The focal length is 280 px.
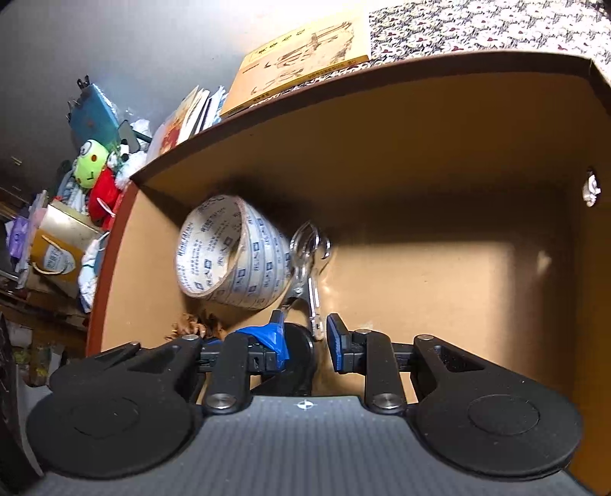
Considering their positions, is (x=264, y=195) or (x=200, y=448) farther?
(x=264, y=195)

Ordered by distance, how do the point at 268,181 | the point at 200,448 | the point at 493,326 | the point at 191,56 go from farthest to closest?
the point at 191,56 → the point at 268,181 → the point at 493,326 → the point at 200,448

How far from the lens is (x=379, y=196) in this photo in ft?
0.61

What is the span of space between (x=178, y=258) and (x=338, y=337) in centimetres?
15.4

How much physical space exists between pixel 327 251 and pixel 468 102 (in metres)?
0.13

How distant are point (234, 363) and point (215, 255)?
17.9 cm

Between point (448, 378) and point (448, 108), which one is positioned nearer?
point (448, 378)

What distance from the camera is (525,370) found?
108 mm

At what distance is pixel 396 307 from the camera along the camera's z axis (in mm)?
164

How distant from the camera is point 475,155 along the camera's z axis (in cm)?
12.8

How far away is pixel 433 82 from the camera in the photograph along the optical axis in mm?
96

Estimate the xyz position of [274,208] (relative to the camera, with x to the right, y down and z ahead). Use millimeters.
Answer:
(-24, -30, 225)

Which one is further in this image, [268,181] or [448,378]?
[268,181]

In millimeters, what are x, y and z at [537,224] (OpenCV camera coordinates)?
(142, -14, 129)

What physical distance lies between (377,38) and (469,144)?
26.7 cm

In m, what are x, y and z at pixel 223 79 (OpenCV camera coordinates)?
(-0.168, -0.344, 0.494)

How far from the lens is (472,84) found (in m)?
0.09

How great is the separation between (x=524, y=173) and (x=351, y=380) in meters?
0.16

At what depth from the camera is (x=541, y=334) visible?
4.30 inches

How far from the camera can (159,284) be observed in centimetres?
22.6

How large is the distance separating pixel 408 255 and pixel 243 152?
0.397 feet

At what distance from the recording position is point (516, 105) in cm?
8.8

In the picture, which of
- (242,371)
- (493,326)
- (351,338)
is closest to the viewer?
(242,371)
